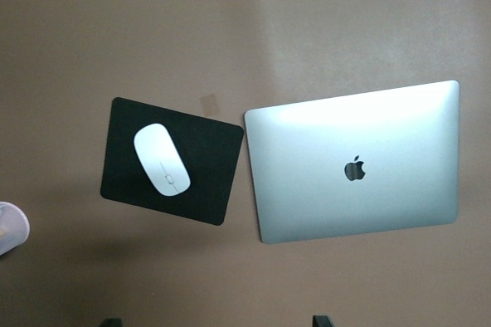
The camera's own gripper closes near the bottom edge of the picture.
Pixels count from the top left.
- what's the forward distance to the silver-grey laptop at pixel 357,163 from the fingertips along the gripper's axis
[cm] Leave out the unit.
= 32.4
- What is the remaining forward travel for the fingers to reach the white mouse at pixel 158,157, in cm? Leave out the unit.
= 32.3
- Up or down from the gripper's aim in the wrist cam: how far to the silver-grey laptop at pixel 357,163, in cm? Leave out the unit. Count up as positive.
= 9.2
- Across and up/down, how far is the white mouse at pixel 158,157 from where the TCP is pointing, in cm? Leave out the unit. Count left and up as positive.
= (11.1, 10.2)
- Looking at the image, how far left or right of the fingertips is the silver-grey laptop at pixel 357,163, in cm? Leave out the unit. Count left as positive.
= -18.6
